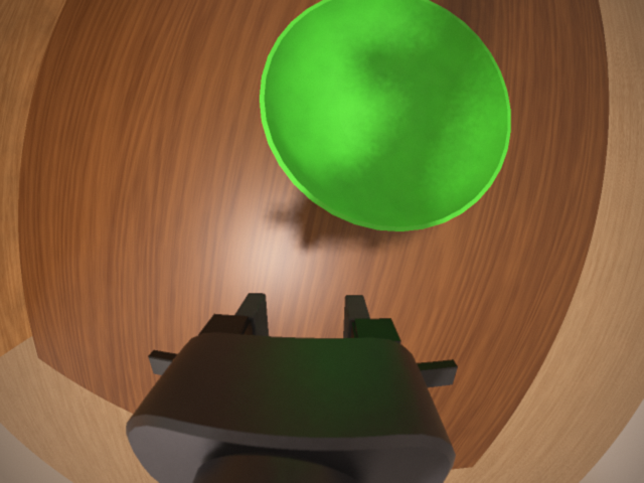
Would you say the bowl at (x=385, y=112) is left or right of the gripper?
The bowl at (x=385, y=112)? right.
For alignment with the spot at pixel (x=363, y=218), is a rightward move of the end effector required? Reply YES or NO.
YES.
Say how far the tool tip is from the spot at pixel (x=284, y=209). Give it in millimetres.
About 112 millimetres straight-line.
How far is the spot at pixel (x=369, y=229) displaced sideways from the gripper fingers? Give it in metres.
Around 0.047 metres right.
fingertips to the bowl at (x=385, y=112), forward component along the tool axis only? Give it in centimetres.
Around 9.9 centimetres forward.
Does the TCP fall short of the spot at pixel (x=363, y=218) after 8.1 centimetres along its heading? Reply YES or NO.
NO.
